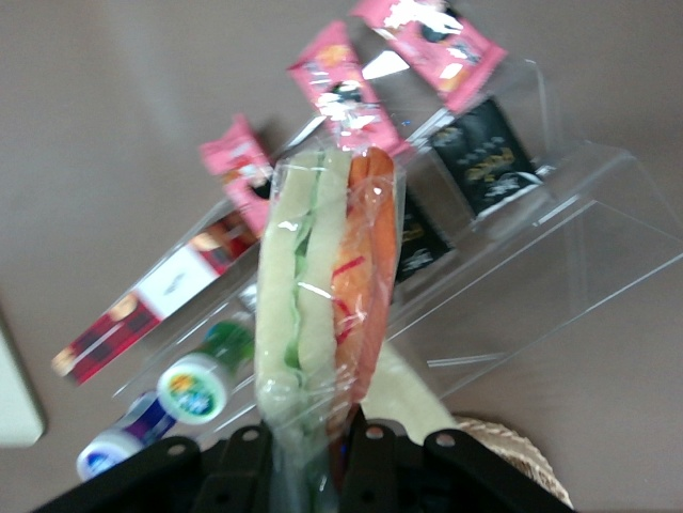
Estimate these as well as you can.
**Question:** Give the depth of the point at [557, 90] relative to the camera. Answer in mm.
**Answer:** 371

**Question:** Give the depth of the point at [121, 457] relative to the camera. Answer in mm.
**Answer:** 367

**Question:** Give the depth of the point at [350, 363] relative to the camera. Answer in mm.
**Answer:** 122

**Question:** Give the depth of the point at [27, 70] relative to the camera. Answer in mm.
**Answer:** 450

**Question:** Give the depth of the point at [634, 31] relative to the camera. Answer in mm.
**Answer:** 348

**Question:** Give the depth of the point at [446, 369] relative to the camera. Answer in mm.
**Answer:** 475

